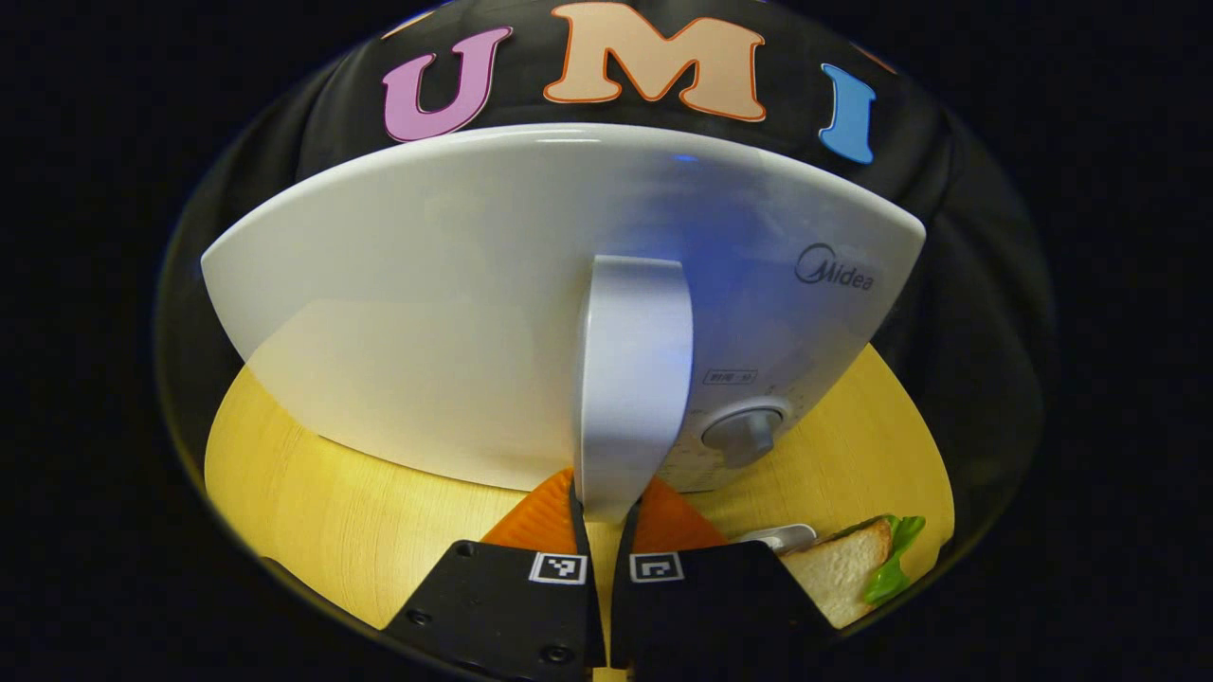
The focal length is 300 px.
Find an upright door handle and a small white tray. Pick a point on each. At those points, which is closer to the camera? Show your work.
Upright door handle: at (633, 360), depth ≈ 5.4 cm
Small white tray: at (781, 535), depth ≈ 15.3 cm
Comparison: 5.4 < 15.3
Closer: upright door handle
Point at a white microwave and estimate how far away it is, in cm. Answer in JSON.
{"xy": [426, 312], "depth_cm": 7.6}
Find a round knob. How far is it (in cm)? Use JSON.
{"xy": [748, 436], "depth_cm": 10.6}
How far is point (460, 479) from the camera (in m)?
0.187
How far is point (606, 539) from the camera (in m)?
0.175
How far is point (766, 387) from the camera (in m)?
0.097
